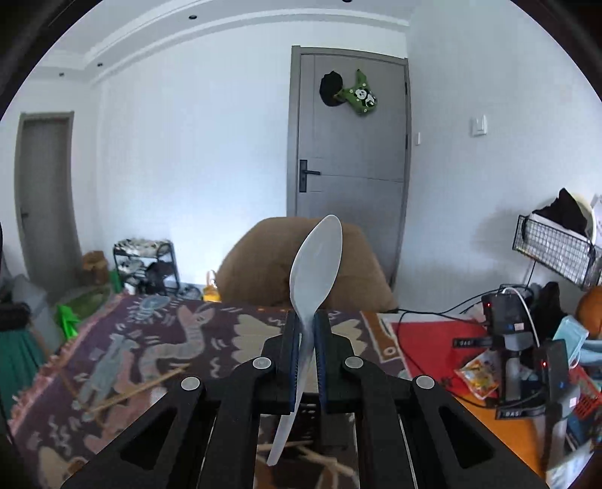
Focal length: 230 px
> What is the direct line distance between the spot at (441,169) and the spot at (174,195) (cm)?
Looks like 191.8 centimeters.
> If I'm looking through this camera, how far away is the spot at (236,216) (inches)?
The depth is 66.8 inches.
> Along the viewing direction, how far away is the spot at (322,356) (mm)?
Close to 86 millimeters.
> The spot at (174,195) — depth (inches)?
Estimated at 64.8 inches.
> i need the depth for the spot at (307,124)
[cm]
Approximately 142.0 centimeters.
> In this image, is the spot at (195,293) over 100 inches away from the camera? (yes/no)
No.
